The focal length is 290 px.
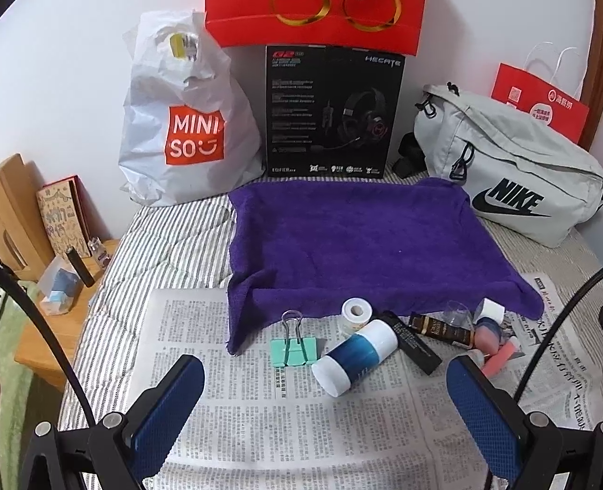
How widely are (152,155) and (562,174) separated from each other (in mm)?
647

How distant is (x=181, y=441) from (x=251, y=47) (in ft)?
1.748

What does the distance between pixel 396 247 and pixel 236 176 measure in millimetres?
271

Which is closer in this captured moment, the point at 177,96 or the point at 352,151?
the point at 177,96

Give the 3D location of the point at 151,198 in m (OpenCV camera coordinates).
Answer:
(-0.248, -0.081, 0.432)

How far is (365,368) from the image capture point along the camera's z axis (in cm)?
22.3

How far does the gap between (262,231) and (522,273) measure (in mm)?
382

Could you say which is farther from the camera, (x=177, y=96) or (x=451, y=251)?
(x=451, y=251)

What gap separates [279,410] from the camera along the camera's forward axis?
218 mm

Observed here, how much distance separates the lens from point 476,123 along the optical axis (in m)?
0.360

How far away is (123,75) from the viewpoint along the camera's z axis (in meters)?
0.425

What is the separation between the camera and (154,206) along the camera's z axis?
445 mm

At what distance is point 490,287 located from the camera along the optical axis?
272 mm

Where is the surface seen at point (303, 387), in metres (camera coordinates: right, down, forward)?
(0.000, 0.126, 0.235)

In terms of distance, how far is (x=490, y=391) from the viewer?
69mm

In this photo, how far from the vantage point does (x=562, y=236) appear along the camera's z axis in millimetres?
359

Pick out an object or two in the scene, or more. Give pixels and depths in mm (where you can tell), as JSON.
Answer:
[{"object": "wooden bedside table", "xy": [54, 338]}, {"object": "white tape roll", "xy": [357, 312], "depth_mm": 270}, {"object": "newspaper", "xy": [311, 442], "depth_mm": 194}, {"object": "black headset box", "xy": [333, 112], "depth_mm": 426}, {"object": "mint binder clip", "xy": [292, 348], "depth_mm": 256}, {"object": "purple towel", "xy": [359, 240], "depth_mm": 376}]
